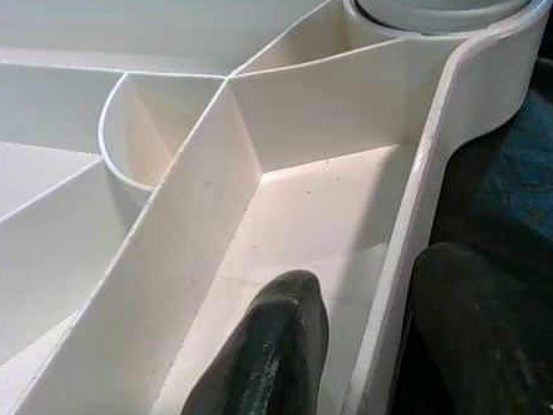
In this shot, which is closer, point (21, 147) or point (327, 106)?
point (327, 106)

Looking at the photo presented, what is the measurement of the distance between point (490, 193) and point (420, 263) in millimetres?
75

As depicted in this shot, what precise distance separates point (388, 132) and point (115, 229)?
94 mm

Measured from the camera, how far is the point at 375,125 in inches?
6.65

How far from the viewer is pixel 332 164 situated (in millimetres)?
177

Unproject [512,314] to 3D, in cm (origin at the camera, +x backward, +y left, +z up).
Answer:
(-6.5, -3.2, -1.5)

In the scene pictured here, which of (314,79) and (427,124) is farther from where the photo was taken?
(314,79)

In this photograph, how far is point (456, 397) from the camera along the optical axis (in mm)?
75

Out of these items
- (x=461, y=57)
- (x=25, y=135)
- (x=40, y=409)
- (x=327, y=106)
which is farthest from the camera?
(x=25, y=135)

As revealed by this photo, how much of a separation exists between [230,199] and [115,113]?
4.7cm

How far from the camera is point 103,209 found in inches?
6.29

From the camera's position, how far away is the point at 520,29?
0.140m

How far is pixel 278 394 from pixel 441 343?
34 millimetres

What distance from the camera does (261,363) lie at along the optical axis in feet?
0.216

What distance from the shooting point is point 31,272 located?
151 mm

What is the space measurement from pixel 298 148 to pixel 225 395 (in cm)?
12.6

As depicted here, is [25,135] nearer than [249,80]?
No

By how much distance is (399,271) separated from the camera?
89 mm

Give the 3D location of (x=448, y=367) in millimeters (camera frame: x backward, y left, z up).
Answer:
(-78, -28, -26)

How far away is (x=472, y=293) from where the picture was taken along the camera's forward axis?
73 mm

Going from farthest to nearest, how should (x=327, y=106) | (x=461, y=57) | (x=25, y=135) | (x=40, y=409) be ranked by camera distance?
(x=25, y=135) > (x=327, y=106) > (x=461, y=57) > (x=40, y=409)

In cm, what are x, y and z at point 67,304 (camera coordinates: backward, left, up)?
(-15.7, 6.2, -2.9)

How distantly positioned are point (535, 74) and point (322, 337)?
0.469 feet
